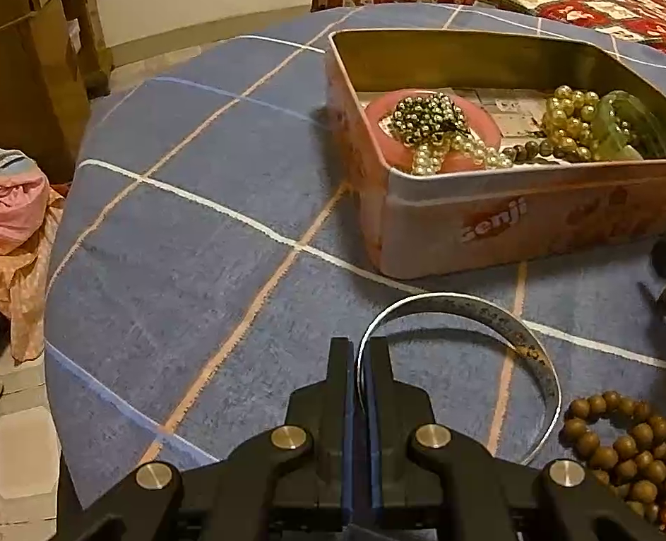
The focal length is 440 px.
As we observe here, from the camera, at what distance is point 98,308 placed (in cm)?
14.7

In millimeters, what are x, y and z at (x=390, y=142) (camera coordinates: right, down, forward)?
(29, -65, 215)

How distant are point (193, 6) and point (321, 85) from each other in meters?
2.049

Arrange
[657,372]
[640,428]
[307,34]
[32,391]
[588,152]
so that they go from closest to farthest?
[640,428]
[657,372]
[588,152]
[307,34]
[32,391]

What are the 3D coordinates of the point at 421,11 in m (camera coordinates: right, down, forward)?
(0.088, -0.260, 0.376)

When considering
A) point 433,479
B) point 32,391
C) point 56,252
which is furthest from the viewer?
point 32,391

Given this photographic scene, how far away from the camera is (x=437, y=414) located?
129mm

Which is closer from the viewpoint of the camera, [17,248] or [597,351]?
[597,351]

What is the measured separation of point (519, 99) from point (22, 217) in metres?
0.982

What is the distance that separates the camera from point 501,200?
5.69 inches

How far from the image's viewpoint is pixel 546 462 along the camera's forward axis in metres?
0.115

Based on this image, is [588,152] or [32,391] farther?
[32,391]

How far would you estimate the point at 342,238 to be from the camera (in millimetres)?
181

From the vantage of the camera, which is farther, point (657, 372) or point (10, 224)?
point (10, 224)

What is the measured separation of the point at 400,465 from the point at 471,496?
1.6 cm

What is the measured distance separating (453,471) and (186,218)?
5.96 inches

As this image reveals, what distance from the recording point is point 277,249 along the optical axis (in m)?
0.173

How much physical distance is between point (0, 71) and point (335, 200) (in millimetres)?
1028

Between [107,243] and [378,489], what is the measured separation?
0.152m

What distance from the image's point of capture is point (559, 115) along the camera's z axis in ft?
0.722

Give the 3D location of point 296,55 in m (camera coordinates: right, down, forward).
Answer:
(-0.029, -0.162, 0.300)

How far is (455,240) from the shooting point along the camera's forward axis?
0.155 metres

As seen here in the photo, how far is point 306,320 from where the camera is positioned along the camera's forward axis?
0.151 metres
